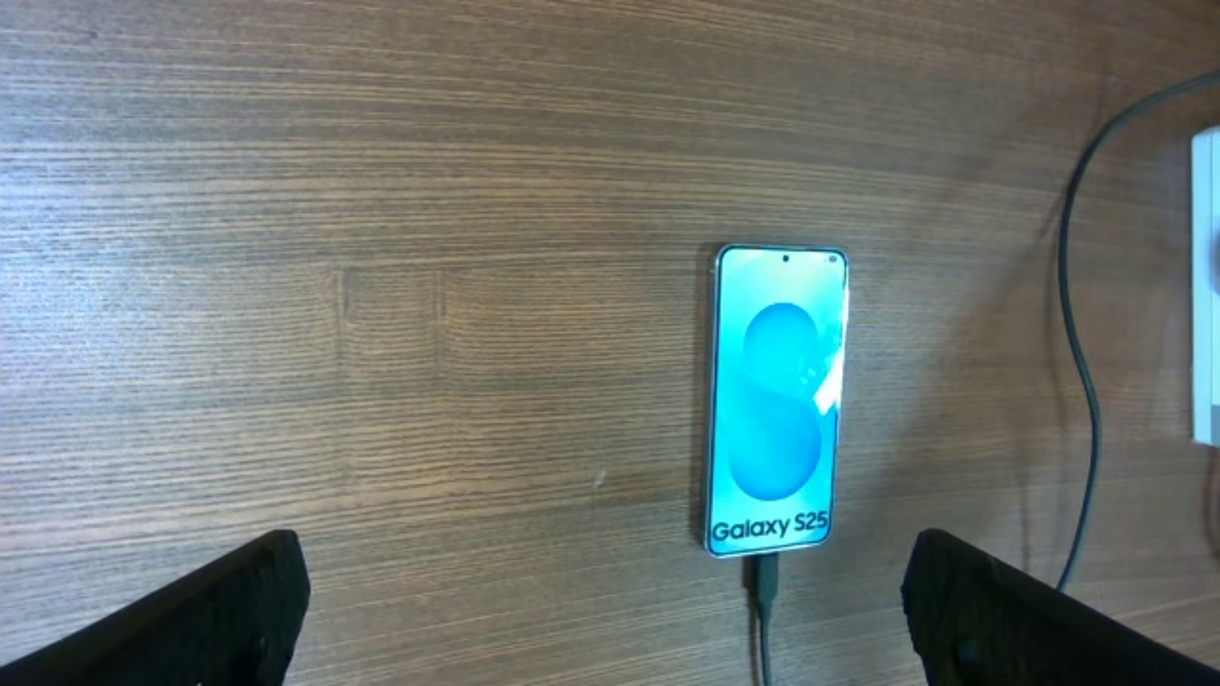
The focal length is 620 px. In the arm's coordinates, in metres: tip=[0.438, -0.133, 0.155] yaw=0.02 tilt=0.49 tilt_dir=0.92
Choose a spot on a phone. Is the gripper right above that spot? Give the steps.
Phone: pixel (782, 282)
Spot straight below the gripper: (478, 394)
Offset right in the image ~ 0.138 m
Offset up in the image ~ 0.048 m
Image right, in the arm's axes = (cos(yaw), sin(yaw)) = (cos(0.02), sin(0.02)) = (1.000, 0.020)
Image up, in the arm's axes = (-sin(yaw), cos(yaw)) = (-0.020, 1.000)
Move = offset right * image right + offset up * image up = 0.138 * (1.000, 0.020) + 0.048 * (-0.020, 1.000) = (0.137, 0.051) m
Goal = tip + move = (0.438, -0.133) + (0.137, 0.051) = (0.575, -0.082) m
Distance to move = sqrt(0.137**2 + 0.051**2) = 0.146 m
Lined up (within 0.02 m)? 0.146 >= 0.02, so no
